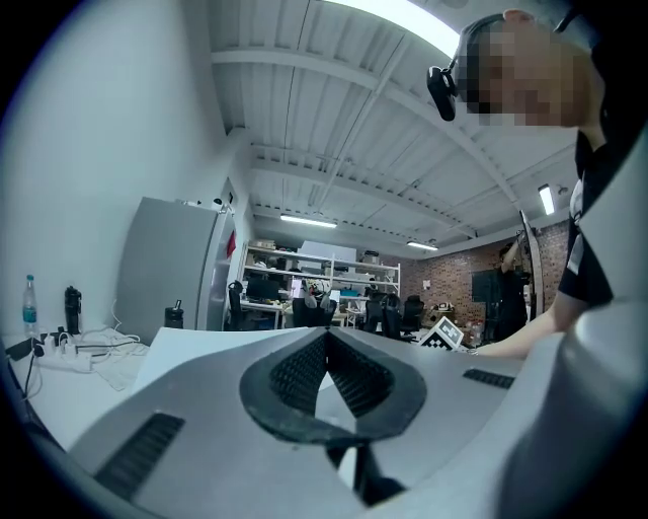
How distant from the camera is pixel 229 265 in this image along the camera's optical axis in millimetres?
1032

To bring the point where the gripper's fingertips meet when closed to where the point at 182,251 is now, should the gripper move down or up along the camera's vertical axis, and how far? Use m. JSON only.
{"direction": "up", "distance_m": 0.058}

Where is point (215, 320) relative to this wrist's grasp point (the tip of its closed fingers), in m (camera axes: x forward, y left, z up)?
(0.656, 0.669, -0.358)

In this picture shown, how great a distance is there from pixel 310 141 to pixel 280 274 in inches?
103.33

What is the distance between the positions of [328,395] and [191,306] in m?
0.72

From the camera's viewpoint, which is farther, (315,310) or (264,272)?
(264,272)

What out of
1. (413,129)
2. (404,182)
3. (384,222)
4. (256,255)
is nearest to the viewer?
(413,129)

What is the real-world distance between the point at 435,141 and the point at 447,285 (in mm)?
4023

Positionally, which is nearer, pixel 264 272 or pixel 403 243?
pixel 264 272

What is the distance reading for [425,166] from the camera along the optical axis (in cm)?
177.3

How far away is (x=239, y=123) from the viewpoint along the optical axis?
1.38 m

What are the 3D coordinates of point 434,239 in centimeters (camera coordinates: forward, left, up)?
(361.4, -298.1, 35.6)

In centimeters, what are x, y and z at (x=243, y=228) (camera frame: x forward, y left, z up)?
(287.2, 164.1, 49.3)

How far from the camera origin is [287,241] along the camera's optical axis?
4.26 metres

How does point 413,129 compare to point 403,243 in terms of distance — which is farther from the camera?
point 403,243

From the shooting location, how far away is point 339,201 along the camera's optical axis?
300.6cm

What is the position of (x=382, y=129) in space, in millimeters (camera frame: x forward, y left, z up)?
(1398, -654, 1404)

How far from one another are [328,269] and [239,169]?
2634 mm

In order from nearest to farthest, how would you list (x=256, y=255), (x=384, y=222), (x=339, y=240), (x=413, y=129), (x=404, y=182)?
1. (x=413, y=129)
2. (x=404, y=182)
3. (x=256, y=255)
4. (x=384, y=222)
5. (x=339, y=240)

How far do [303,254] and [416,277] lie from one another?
403.4 centimetres

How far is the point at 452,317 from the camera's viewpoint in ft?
10.95

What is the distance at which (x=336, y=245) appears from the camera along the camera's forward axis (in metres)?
4.21

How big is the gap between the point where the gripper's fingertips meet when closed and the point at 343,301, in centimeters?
349.0

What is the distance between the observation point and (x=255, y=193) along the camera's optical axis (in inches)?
115.31

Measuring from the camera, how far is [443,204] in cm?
248.0

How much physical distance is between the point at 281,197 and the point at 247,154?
53.24 inches

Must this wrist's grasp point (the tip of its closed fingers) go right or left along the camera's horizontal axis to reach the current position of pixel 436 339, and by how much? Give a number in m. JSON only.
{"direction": "right", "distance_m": 0.213}
